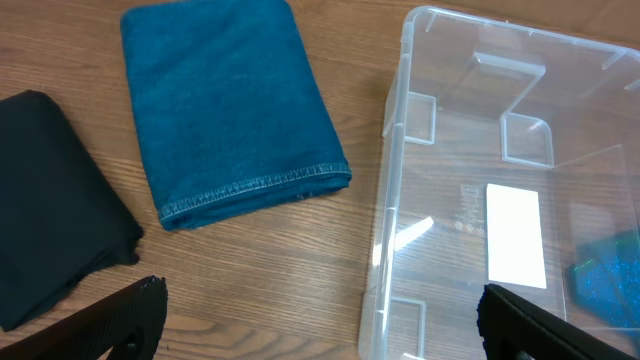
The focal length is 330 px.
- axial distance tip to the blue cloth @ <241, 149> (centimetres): 26.0
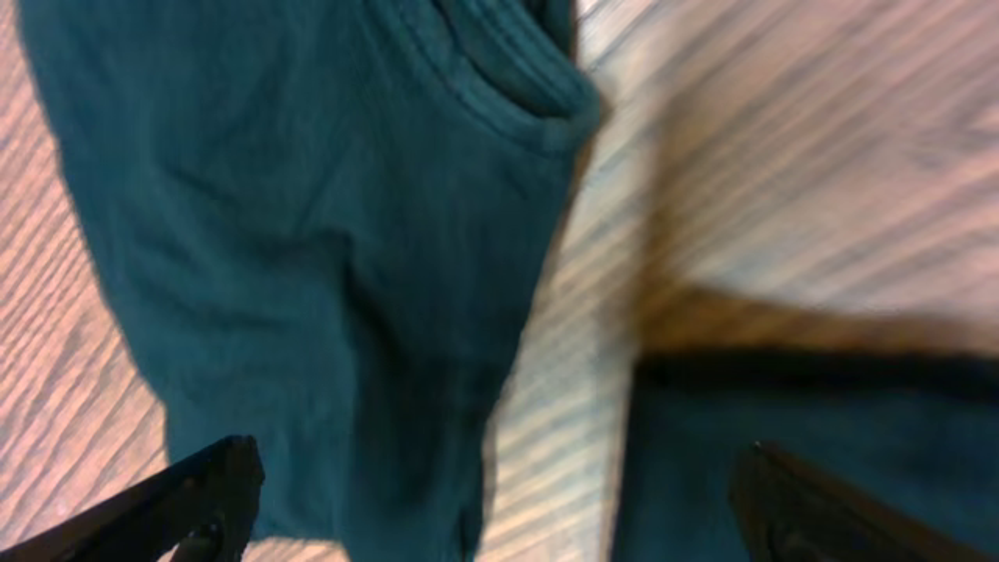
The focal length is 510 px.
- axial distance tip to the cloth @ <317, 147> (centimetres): 7.0
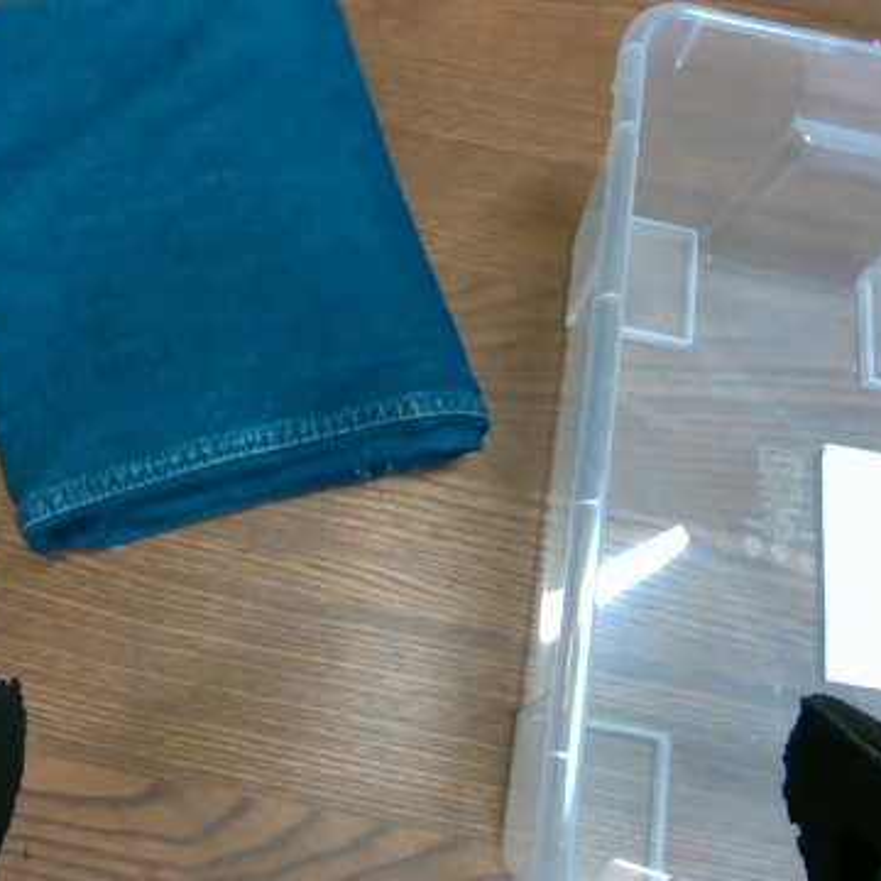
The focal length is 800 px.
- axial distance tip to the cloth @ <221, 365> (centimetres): 25.8
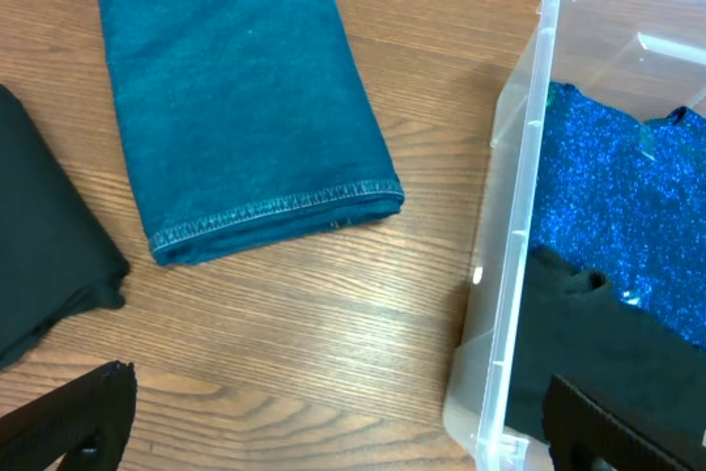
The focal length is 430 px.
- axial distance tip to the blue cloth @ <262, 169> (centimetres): 26.0
